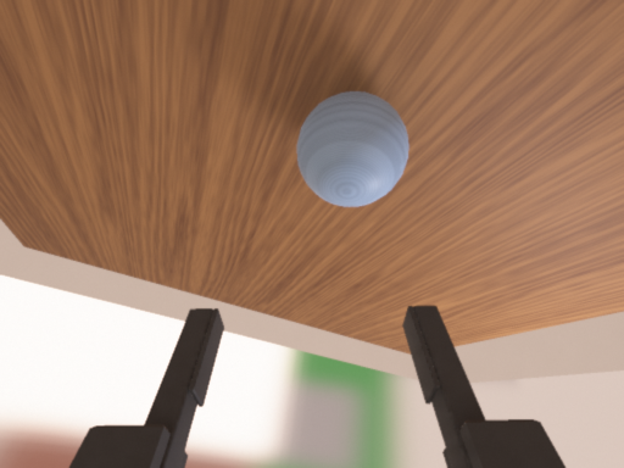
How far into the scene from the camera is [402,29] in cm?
13.9

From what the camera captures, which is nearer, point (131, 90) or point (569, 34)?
point (569, 34)

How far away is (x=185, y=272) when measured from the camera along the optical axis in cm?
41.6

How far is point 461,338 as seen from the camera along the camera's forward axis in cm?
48.2

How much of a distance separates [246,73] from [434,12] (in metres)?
0.100

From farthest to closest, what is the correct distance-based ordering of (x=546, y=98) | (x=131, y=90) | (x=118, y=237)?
1. (x=118, y=237)
2. (x=131, y=90)
3. (x=546, y=98)

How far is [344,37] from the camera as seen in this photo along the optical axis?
0.145 m

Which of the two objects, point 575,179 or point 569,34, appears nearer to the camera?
point 569,34

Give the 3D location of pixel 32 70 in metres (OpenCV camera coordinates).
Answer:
(-0.178, -0.104, 0.184)

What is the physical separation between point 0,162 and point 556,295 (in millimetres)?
579

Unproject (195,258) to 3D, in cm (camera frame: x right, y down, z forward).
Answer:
(-15.1, 3.2, 37.6)

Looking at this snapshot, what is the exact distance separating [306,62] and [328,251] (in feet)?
0.639

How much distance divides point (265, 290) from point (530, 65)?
1.238 feet

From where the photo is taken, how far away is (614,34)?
12.9 cm

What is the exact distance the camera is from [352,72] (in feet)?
0.519

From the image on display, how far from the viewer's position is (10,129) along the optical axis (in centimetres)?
23.0

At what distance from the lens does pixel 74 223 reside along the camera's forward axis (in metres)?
0.343
